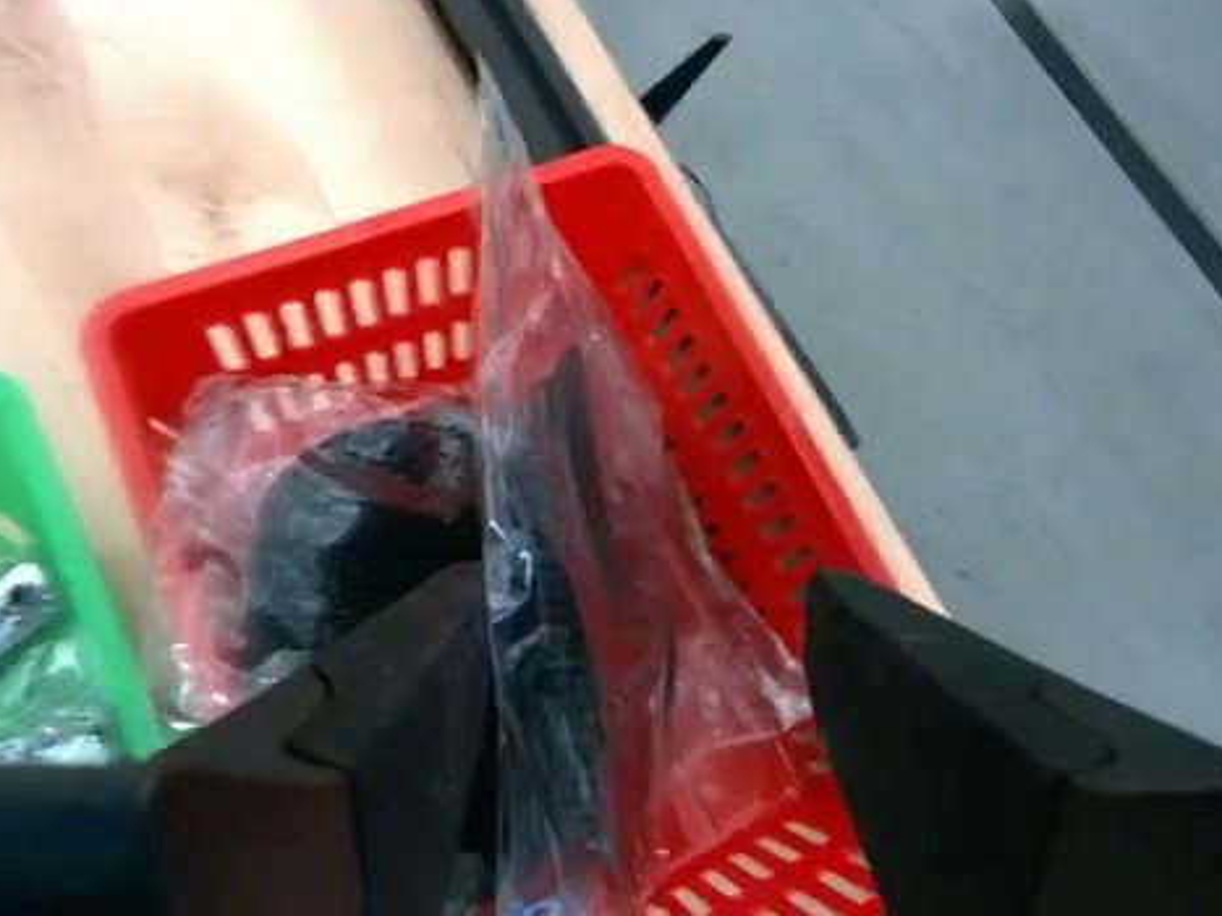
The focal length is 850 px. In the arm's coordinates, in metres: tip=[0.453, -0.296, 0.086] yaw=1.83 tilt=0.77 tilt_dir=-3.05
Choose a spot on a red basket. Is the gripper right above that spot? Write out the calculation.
Red basket: pixel (341, 304)
Where the gripper would land: (547, 681)
Error right in the image ≈ -0.049 m
Error up in the image ≈ 0.067 m
Image right, in the arm's axes = (cos(yaw), sin(yaw)) = (cos(1.83), sin(1.83)) = (-0.256, 0.967)
Image up, in the arm's axes = (-sin(yaw), cos(yaw)) = (-0.967, -0.256)
Move = error right · image right + error up · image up = -0.049 · (-0.256, 0.967) + 0.067 · (-0.967, -0.256) = (-0.052, -0.065) m
Goal = tip + move = (0.453, -0.296) + (-0.052, -0.065) = (0.401, -0.361) m
Distance to move = √((-0.052)² + (-0.065)²) = 0.083 m
Lined up (within 0.02 m)? 0.083 ≥ 0.02, so no
